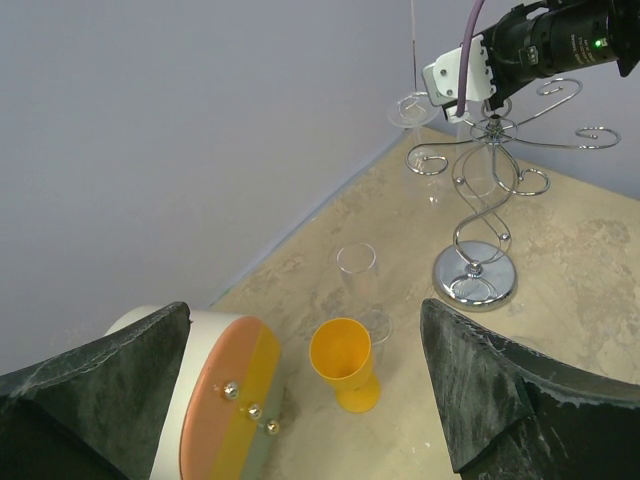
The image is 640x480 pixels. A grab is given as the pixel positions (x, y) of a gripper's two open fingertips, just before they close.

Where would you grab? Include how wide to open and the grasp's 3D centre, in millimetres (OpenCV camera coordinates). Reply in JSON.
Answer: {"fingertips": [[335, 274], [383, 263]], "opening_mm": 78, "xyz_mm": [54, 41, 618]}

